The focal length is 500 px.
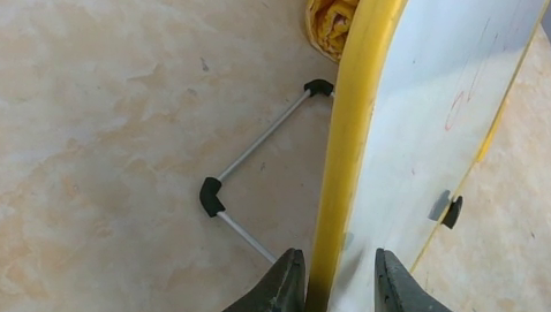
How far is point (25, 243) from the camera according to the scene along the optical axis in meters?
0.262

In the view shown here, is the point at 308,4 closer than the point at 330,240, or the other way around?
the point at 330,240

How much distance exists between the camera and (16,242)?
0.260 metres

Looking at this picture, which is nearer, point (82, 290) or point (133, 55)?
point (82, 290)

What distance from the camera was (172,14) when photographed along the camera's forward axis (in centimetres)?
36.6

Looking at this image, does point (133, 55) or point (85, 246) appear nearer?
point (85, 246)

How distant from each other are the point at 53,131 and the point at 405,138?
8.73 inches

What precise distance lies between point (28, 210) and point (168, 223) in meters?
0.073

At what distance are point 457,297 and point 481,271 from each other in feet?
0.163

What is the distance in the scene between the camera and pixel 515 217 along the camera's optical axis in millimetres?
502

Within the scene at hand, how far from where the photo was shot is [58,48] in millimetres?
311

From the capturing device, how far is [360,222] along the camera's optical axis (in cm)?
12.2

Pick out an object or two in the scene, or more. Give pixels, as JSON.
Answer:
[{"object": "wire stand", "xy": [256, 145]}]

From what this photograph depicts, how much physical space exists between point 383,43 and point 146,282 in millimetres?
235

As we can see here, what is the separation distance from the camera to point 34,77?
29.8 cm

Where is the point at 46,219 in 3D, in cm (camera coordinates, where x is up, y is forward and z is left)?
(-3.4, 27.1, 11.7)

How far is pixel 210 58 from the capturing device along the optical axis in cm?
36.9

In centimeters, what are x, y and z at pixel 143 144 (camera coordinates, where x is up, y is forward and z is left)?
(0.6, 31.5, 7.8)
